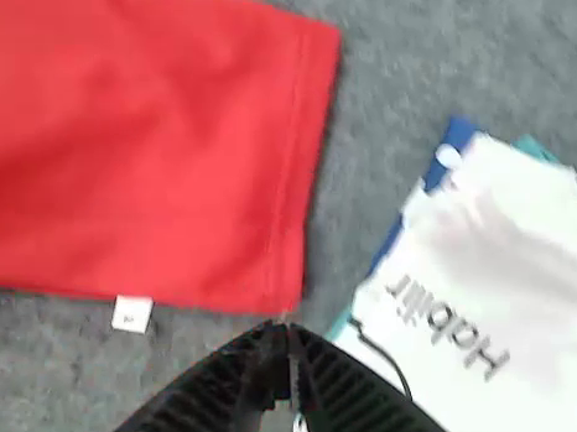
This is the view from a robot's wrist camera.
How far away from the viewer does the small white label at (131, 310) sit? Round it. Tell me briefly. About 26 cm from the camera.
